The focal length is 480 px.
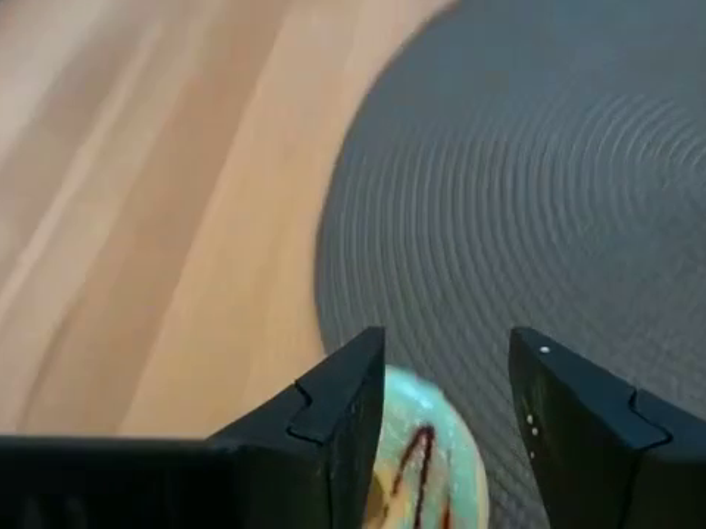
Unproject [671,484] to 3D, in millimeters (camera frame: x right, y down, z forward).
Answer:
(34, 24, 48)

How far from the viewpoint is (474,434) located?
0.550 ft

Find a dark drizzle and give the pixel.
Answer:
(422, 451)

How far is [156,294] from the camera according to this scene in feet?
0.739

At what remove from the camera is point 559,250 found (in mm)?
192

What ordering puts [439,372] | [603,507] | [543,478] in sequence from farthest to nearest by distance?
1. [439,372]
2. [543,478]
3. [603,507]

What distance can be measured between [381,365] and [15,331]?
211mm

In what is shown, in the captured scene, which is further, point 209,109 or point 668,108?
point 209,109

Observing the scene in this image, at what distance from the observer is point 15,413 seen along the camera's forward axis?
21.3 cm

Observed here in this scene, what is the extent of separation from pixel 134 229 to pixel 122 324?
0.050 metres

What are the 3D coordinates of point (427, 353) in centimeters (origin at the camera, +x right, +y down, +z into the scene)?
(2.9, 3.5, 18.5)

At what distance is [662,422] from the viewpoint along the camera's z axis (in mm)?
60

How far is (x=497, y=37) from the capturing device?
253 mm

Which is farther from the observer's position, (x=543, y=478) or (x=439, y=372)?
(x=439, y=372)

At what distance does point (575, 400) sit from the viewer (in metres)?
0.068

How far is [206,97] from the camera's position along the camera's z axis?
0.913 ft

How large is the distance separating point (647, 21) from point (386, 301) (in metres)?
0.205

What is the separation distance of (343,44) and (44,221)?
0.186 m
